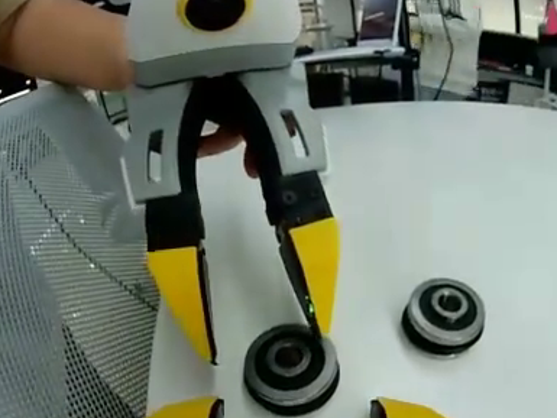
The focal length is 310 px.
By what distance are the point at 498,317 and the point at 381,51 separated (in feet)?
1.968

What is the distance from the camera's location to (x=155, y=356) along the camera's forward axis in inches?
5.95

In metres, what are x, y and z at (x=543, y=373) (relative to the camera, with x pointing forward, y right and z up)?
(0.095, 0.137, -0.080)

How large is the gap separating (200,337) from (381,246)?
14.2 cm

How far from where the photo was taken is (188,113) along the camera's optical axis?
0.444 feet

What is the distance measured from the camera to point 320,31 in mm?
3503

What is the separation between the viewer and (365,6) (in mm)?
743

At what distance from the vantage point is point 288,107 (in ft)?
0.444

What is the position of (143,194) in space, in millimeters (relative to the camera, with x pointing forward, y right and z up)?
(118, -55, 7)

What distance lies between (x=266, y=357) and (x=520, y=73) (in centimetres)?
254.3

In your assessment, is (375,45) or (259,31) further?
(375,45)

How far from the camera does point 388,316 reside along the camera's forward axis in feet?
0.500

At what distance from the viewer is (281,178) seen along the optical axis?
0.126 metres

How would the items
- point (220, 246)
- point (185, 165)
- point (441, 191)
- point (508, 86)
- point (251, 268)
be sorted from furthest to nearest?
1. point (508, 86)
2. point (441, 191)
3. point (220, 246)
4. point (251, 268)
5. point (185, 165)

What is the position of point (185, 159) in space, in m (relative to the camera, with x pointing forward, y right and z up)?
(0.130, -0.041, 0.022)

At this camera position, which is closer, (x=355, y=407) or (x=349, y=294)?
(x=355, y=407)

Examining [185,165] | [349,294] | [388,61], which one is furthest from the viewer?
[388,61]

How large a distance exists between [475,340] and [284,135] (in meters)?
0.133

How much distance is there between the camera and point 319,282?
118 millimetres

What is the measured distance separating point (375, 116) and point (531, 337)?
0.448 meters

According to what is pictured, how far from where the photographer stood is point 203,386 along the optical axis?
13.2 cm

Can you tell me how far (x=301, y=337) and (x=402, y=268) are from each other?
0.296ft
